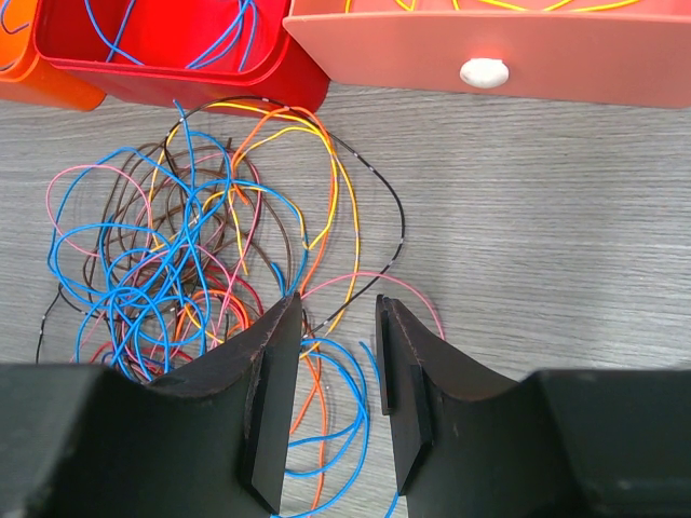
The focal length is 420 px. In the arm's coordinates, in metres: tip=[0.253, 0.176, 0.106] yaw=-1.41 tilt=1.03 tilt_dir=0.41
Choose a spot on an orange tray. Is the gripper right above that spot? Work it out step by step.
Orange tray: at (32, 81)
Spot straight below the gripper: (402, 308)
Error right in the picture ≈ -0.239 m
Error up in the picture ≈ 0.148 m
Picture right, in the arm's axes = (cos(yaw), sin(yaw)) = (cos(-1.41), sin(-1.41)) = (0.160, -0.987)
Picture up, in the arm's axes = (-sin(yaw), cos(yaw)) = (0.987, 0.160)
Move = error right · picture right + error up · picture up = -0.239 · (0.160, -0.987) + 0.148 · (0.987, 0.160) = (0.108, 0.260) m
Target = tip + move = (0.253, 0.176) + (0.108, 0.260) = (0.361, 0.436) m
Distance to move = √(0.108² + 0.260²) = 0.282 m
Lined up (within 0.02 m)? 0.282 ≥ 0.02, so no
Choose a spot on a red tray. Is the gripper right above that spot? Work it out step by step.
Red tray: at (166, 32)
Spot straight below the gripper: (402, 308)
Error right in the picture ≈ -0.168 m
Error up in the picture ≈ 0.194 m
Picture right, in the arm's axes = (cos(yaw), sin(yaw)) = (cos(-1.41), sin(-1.41)) = (0.160, -0.987)
Picture up, in the arm's axes = (-sin(yaw), cos(yaw)) = (0.987, 0.160)
Move = error right · picture right + error up · picture up = -0.168 · (0.160, -0.987) + 0.194 · (0.987, 0.160) = (0.165, 0.197) m
Target = tip + move = (0.253, 0.176) + (0.165, 0.197) = (0.418, 0.373) m
Distance to move = √(0.165² + 0.197²) = 0.257 m
Lined up (within 0.02 m)? 0.257 ≥ 0.02, so no
